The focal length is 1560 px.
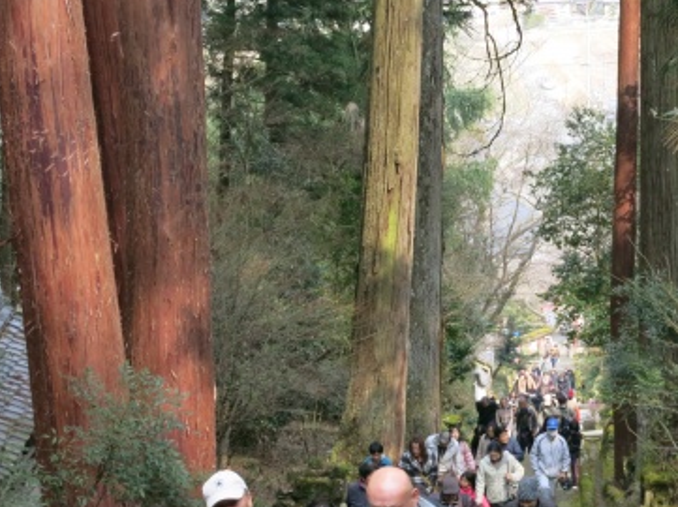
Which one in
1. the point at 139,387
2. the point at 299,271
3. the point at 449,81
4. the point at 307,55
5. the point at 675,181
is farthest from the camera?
the point at 449,81

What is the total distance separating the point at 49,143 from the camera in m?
10.8

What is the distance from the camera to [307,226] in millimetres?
28713

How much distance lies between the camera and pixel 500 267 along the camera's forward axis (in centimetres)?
6737

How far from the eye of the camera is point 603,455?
116ft

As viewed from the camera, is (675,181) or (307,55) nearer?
(675,181)

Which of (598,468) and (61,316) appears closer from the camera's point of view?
(61,316)

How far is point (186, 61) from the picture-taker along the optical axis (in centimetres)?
1228

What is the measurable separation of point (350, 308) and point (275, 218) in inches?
94.8

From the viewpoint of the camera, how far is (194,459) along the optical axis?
474 inches

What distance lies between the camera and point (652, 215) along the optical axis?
21.1 m

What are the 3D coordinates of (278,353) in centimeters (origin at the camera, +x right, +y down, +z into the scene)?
(-87, 146, 2287)

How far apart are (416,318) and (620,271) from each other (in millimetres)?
7558

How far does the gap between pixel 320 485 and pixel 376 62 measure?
5.32 m

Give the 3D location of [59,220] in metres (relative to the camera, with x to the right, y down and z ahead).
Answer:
(-1.93, -0.23, 10.86)

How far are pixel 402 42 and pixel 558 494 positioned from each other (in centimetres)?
1342

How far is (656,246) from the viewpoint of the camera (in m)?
21.0

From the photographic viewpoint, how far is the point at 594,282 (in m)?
34.8

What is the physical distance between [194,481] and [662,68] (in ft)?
40.5

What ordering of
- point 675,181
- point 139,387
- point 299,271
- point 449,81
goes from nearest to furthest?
point 139,387
point 675,181
point 299,271
point 449,81

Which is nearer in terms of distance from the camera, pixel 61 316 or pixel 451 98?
pixel 61 316

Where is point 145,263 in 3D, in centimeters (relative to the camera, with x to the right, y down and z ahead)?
(-149, 8, 1213)

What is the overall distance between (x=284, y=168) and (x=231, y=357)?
370 inches
